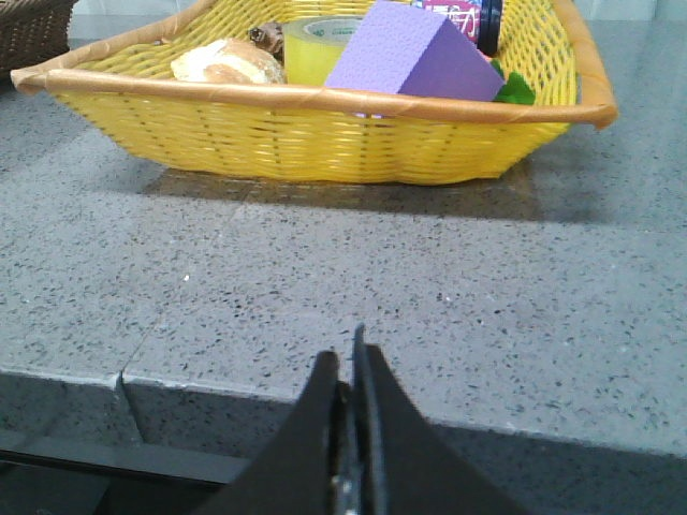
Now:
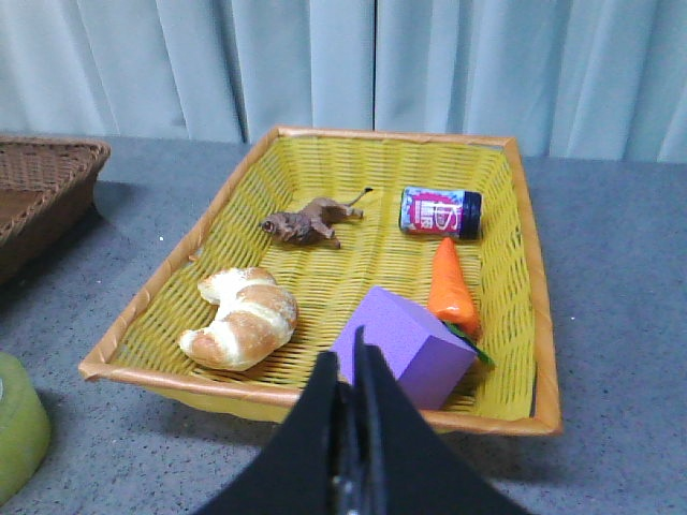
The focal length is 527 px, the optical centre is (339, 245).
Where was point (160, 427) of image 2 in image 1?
[119, 186]
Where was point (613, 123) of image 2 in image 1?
out of view
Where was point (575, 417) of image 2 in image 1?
[621, 177]
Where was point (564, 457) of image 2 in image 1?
[610, 203]
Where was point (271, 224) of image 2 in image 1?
[259, 32]
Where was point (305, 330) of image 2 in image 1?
hidden
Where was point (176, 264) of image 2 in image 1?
[145, 39]
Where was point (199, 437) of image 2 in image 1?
[165, 193]
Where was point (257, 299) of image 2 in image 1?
[237, 53]
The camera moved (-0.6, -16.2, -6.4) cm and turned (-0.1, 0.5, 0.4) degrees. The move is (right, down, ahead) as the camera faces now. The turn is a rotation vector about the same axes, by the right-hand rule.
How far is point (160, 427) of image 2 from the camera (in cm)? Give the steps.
In image 1: (119, 186)
Lens distortion: small
Corrected for the turn = (119, 186) rotated by (0.1, -0.5, -0.4) degrees = (113, 186)
Disparity in y = 186 - 427 = -241 px
Pixels from centre = 186 - 245 = -59 px
Depth = (focal length * move down - pixels from centre * move ahead) / disparity = (527 * (-16.2) - (-59) * (-6.4)) / (-241) = (-8537.4 - 377.6) / (-241) = -8915 / (-241) = 37.0 cm
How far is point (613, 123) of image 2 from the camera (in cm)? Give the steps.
In image 1: out of view, so can't triangulate
Estimated depth: about 68.3 cm
